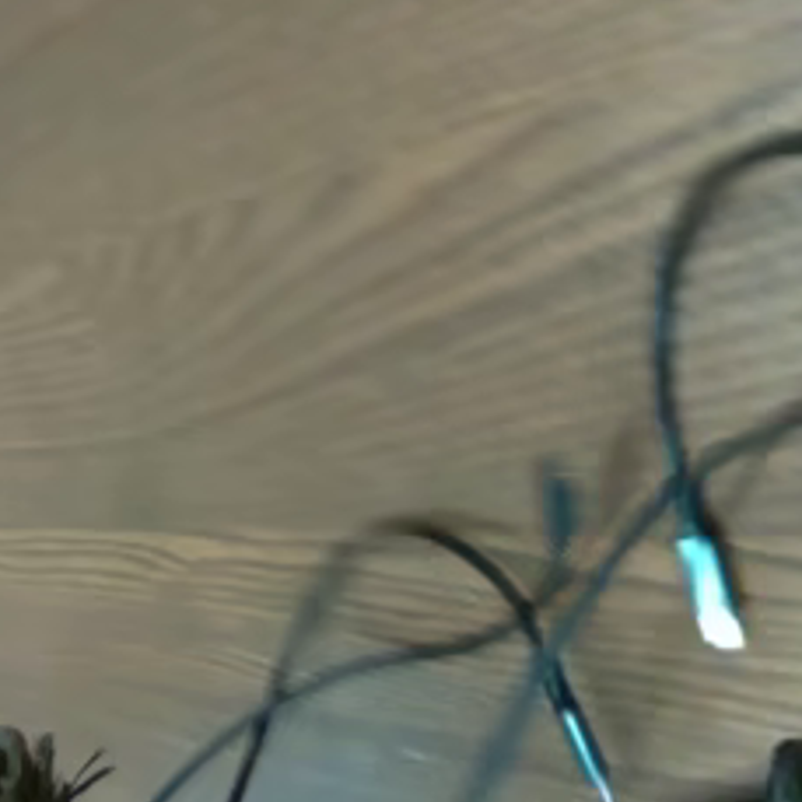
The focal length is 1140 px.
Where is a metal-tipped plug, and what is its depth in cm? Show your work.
Position in the image: (716, 607)
Edge pixels: (693, 535), (726, 649)
Apparent size = √((726 − 693)² + (649 − 535)²) = 119 px
Actual size ≈ 3.3 cm
Depth = focal length × actual size / apparent size = 1140 × 3.3 / 119 = 31.6 cm
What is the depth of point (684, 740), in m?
0.322
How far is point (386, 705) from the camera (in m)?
0.407
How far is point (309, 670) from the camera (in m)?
0.433
